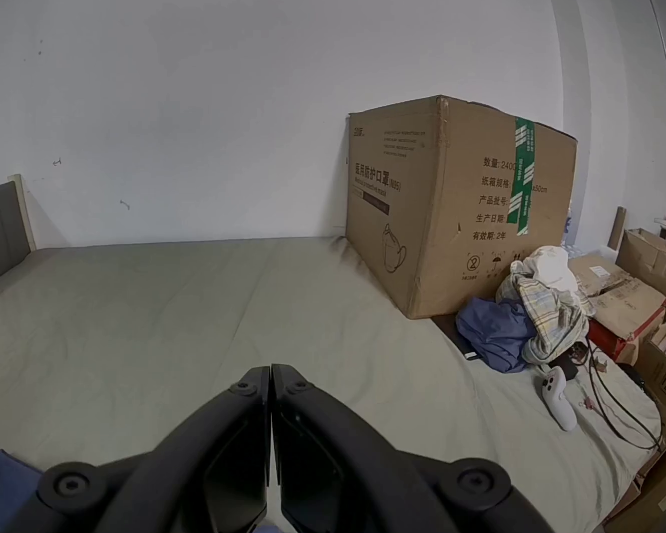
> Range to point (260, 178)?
1.035 m
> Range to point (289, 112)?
0.953 m
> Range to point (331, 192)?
1.131 m
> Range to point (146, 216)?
0.970 m
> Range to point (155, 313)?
0.585 m
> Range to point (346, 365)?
0.518 m
